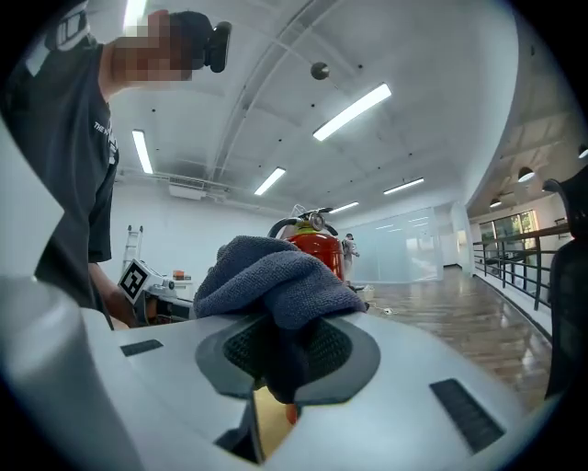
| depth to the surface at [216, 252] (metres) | 3.82 |
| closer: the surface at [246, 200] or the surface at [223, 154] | surface at [223, 154] |
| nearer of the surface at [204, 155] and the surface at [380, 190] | surface at [204, 155] |
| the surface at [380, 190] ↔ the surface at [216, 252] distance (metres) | 6.28 |
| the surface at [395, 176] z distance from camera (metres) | 4.06 |
